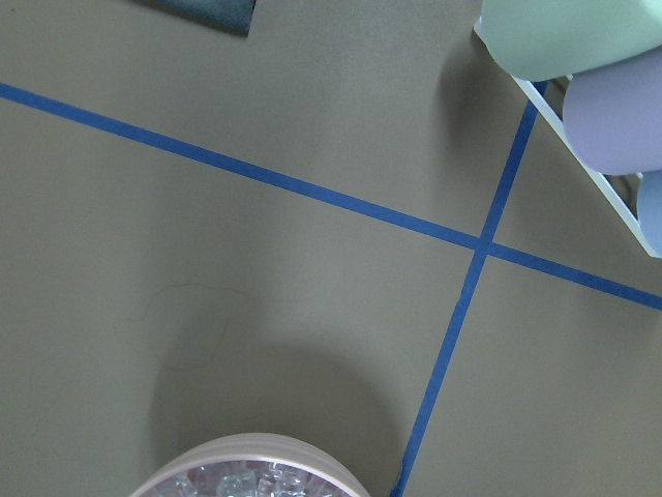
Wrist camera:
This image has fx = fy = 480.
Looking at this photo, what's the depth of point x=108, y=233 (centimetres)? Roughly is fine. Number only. 35
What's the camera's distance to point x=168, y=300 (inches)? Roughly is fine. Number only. 14
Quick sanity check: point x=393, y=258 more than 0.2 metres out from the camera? yes
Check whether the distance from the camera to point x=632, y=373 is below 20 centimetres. no
